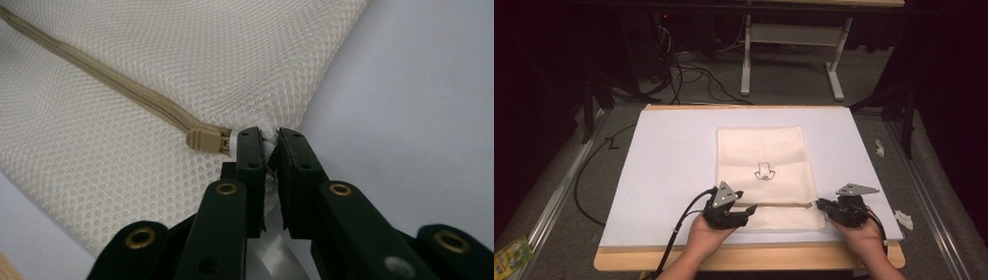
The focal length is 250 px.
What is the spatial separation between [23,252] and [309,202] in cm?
13.2

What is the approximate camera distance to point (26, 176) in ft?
0.380

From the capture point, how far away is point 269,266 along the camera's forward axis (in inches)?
4.07

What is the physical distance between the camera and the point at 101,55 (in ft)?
0.514

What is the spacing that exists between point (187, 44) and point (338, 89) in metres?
0.097

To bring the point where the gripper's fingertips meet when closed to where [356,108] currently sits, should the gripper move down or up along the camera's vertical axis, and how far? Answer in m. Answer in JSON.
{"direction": "up", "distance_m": 0.023}

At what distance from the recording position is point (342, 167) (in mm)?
118

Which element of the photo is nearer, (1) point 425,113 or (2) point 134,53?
(1) point 425,113

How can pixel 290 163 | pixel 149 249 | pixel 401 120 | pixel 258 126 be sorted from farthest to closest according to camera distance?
pixel 401 120 → pixel 258 126 → pixel 290 163 → pixel 149 249

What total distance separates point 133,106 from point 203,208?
0.098m

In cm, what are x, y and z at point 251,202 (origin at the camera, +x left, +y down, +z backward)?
(-0.1, 1.9, -7.6)

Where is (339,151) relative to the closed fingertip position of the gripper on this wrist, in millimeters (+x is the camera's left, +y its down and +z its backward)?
(-36, -1, -10)

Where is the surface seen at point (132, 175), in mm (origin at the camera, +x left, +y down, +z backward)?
(50, 16, -110)

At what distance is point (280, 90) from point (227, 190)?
5.8cm

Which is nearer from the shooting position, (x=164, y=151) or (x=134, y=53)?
(x=164, y=151)

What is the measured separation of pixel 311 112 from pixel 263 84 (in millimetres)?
31

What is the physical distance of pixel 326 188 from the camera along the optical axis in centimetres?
6.9

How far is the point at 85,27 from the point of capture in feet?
0.566

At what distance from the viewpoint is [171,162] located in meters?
0.111

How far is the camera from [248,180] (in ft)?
0.246

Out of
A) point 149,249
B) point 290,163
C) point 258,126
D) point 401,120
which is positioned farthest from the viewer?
point 401,120

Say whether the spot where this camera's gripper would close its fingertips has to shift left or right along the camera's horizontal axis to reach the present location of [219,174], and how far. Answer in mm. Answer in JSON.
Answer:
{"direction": "left", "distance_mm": 20}

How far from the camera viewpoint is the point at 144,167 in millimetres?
112

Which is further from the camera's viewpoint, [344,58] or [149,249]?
[344,58]

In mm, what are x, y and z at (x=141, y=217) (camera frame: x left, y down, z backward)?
(41, 30, -99)

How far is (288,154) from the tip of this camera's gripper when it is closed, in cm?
3.1

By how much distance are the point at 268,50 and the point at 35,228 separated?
148 millimetres
